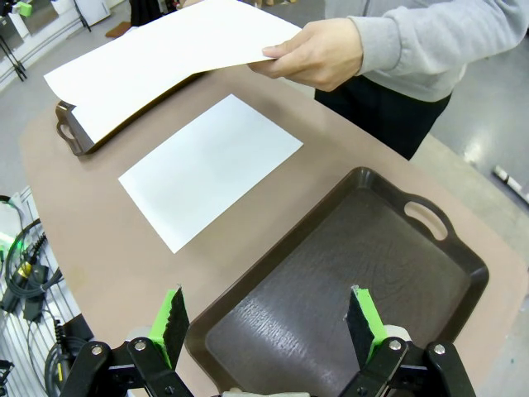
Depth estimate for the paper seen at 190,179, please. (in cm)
Close to 48.0 centimetres.
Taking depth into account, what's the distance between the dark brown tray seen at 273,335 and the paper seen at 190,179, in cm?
Approximately 27.2 centimetres.
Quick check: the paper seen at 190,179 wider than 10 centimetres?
Yes
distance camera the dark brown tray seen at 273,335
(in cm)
Roughly 38.0 centimetres.
